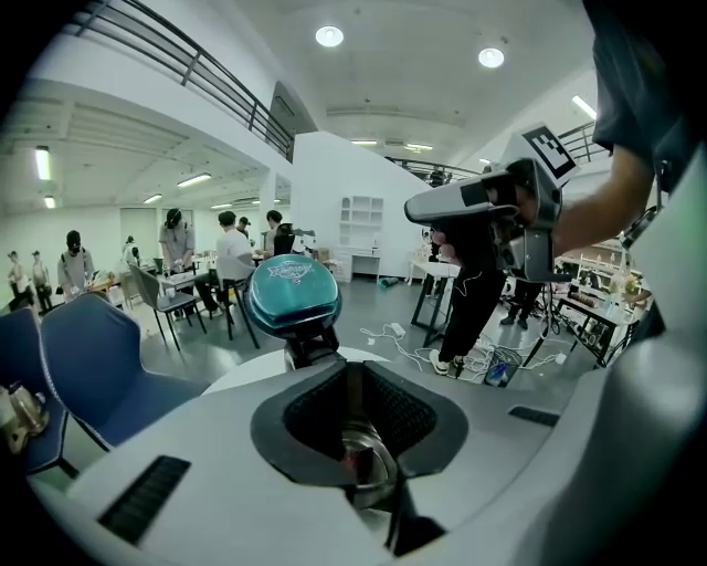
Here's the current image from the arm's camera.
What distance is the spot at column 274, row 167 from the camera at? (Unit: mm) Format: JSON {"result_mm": 3308}
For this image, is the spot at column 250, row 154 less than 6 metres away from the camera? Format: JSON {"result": true}
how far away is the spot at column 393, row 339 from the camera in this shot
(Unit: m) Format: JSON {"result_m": 1.873}
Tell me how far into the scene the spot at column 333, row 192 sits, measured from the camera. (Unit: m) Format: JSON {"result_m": 4.041}
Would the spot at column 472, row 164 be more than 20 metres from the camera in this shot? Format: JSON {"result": false}
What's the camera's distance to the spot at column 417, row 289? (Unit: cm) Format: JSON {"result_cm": 373.3}
